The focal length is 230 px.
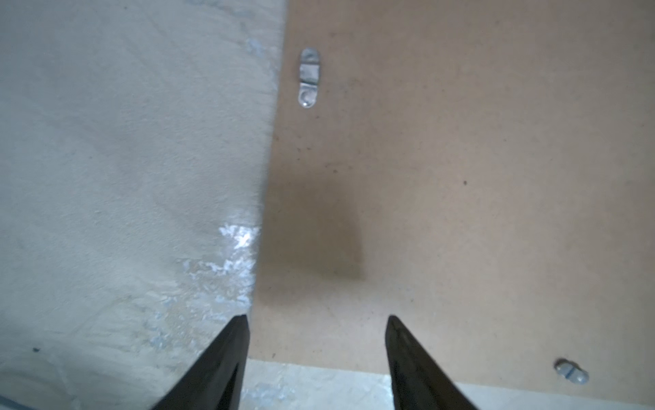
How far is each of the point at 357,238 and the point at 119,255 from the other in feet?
0.392

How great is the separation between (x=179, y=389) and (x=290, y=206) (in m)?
0.071

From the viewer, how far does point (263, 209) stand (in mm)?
111

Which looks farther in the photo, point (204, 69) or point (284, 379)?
point (284, 379)

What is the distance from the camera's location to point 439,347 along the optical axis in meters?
0.126

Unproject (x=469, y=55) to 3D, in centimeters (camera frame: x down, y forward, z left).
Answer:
(-5.8, 9.9, -6.7)

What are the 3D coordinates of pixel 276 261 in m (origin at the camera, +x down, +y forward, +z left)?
(0.030, 0.116, 0.020)

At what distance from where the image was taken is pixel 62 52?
0.322 ft

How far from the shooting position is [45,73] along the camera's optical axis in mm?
99

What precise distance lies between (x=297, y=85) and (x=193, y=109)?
4.8cm

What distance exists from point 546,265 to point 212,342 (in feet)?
0.522

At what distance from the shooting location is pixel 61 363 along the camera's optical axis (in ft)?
0.413

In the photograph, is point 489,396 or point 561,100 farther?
point 489,396

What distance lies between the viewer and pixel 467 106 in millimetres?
103

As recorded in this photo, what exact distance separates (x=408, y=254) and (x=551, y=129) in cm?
8.4

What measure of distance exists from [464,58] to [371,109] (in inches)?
1.74

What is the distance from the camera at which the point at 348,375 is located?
0.129 metres

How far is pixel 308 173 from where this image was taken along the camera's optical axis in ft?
0.356

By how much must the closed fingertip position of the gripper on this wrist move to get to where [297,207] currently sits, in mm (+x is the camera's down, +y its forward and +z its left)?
(-47, 17, 8)

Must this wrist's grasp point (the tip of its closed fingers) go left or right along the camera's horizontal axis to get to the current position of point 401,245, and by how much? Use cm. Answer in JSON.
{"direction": "right", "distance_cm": 4.4}

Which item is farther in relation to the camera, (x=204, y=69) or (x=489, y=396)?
(x=489, y=396)

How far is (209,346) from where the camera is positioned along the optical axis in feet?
0.250

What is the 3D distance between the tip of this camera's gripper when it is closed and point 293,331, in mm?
35

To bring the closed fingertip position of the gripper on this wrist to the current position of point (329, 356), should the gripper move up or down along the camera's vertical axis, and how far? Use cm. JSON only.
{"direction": "down", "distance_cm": 3.0}

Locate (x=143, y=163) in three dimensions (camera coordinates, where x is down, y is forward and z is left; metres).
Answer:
(-0.015, 0.107, 0.080)
